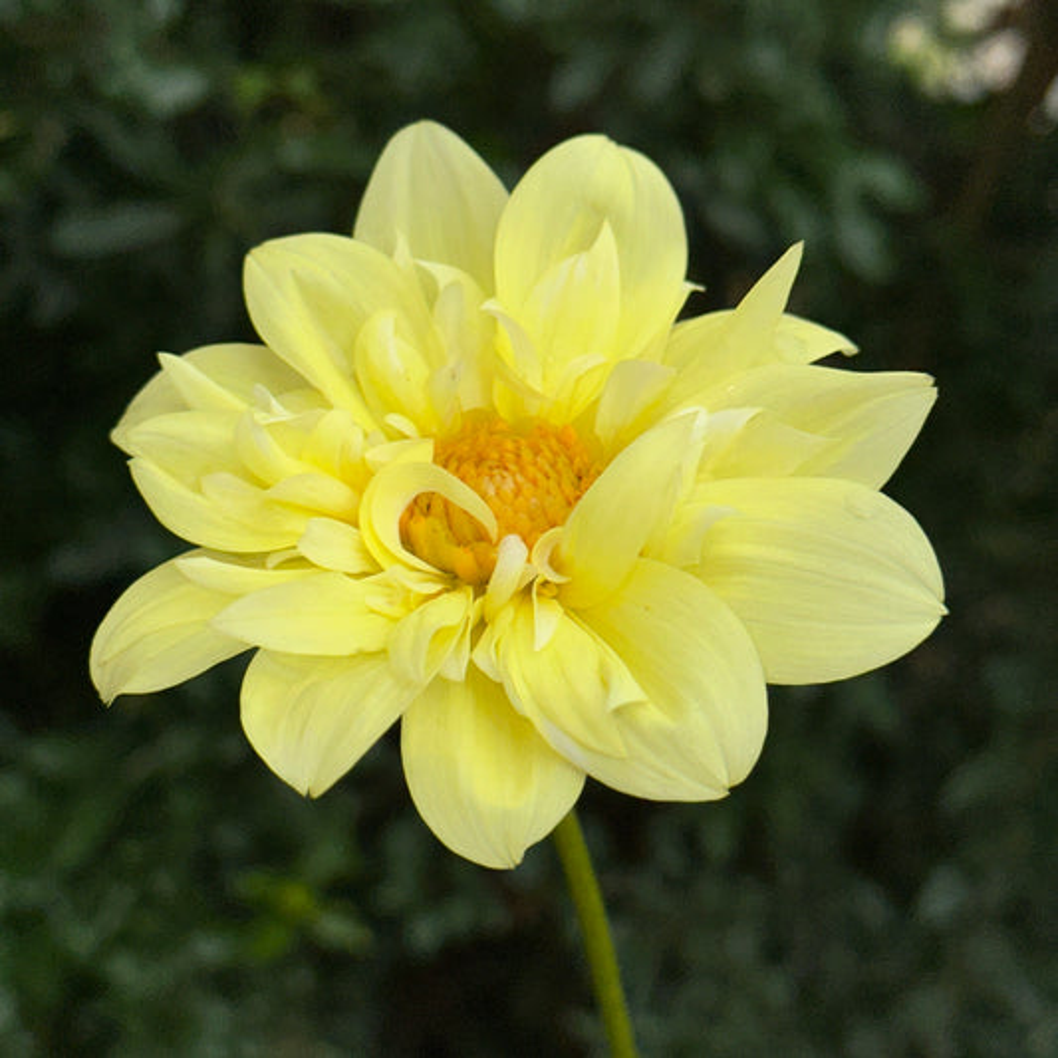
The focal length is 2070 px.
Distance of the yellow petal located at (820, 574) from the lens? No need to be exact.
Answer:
The yellow petal located at (820, 574) sits about 23 centimetres away.
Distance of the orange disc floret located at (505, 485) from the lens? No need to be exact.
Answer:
The orange disc floret located at (505, 485) sits about 25 centimetres away.
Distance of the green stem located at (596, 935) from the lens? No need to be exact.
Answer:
The green stem located at (596, 935) sits about 25 centimetres away.
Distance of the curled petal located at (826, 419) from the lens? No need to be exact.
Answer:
The curled petal located at (826, 419) sits about 24 centimetres away.
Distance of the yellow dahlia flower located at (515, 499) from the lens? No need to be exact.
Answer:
The yellow dahlia flower located at (515, 499) sits about 25 centimetres away.
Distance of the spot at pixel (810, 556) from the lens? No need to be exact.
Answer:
The spot at pixel (810, 556) sits about 23 centimetres away.
